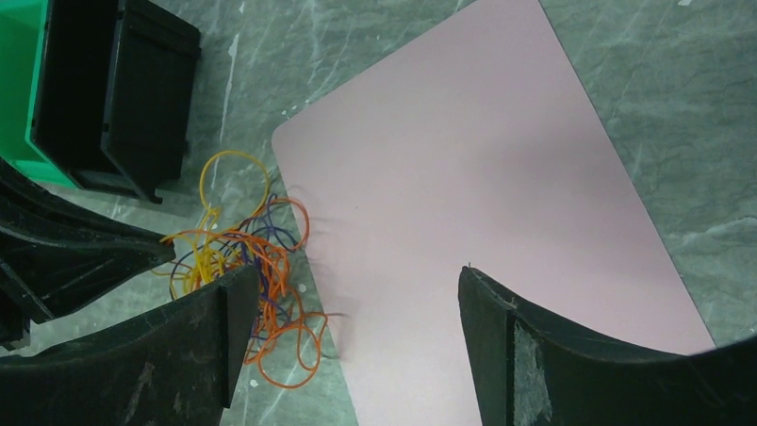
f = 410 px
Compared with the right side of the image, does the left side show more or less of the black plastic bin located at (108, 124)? More
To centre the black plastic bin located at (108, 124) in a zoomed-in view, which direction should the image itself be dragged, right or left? Right
